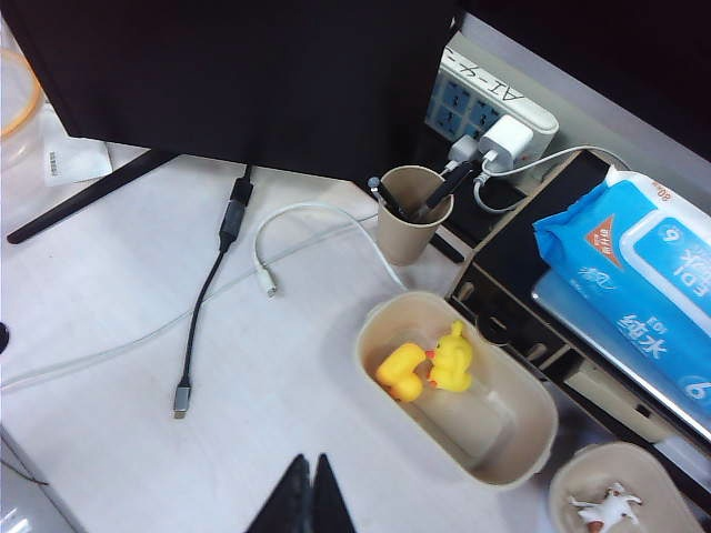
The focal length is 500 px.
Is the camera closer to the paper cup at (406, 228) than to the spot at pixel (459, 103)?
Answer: yep
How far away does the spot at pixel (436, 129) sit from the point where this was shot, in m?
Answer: 0.669 metres
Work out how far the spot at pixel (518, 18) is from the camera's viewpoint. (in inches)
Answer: 14.0 inches
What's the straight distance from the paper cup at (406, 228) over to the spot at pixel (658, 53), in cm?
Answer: 24.1 centimetres
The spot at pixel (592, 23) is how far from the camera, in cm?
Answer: 33.2 centimetres
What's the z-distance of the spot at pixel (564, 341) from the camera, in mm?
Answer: 418 millimetres
